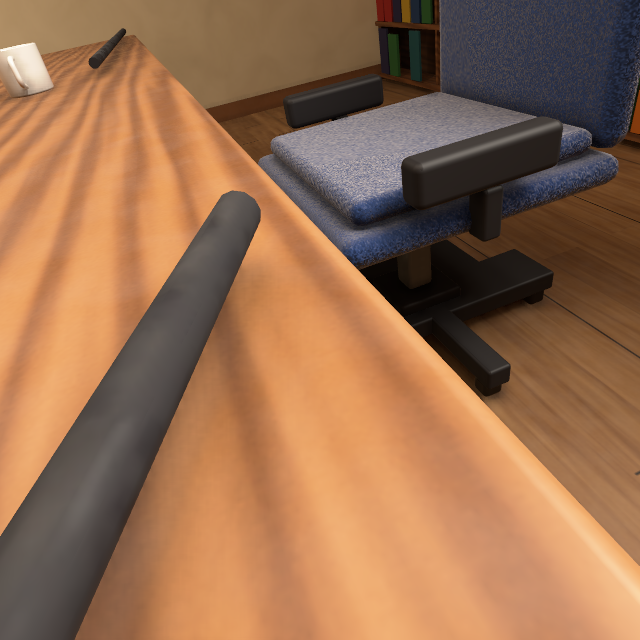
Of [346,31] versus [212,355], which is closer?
[212,355]

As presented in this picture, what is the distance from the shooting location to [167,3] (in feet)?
10.686

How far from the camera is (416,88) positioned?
3577 mm

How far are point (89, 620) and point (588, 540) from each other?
0.426 ft

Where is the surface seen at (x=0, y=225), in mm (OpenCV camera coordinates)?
(-260, -77, 385)

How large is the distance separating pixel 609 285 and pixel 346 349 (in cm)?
143.0

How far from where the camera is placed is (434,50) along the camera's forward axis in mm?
3453

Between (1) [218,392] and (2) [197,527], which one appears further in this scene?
(1) [218,392]

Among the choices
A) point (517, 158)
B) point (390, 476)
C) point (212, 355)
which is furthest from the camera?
point (517, 158)

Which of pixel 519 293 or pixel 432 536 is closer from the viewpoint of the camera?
pixel 432 536

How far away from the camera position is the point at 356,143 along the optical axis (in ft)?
3.519

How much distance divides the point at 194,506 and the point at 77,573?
4.9 cm

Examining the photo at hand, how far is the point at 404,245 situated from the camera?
832mm

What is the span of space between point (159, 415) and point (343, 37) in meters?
4.288

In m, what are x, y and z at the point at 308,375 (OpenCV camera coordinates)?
(-0.004, 0.022, 0.184)

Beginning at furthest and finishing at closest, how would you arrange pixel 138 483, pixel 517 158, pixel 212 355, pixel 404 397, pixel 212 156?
pixel 517 158, pixel 212 156, pixel 212 355, pixel 404 397, pixel 138 483

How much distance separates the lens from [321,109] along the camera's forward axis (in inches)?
50.13

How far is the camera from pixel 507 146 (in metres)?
0.753

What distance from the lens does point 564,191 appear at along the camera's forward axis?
89.9cm

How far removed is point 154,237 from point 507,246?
1512 mm

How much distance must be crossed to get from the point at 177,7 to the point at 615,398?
11.923 ft

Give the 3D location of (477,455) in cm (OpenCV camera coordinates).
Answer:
(4.8, 4.1, 14.3)

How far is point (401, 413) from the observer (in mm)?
161
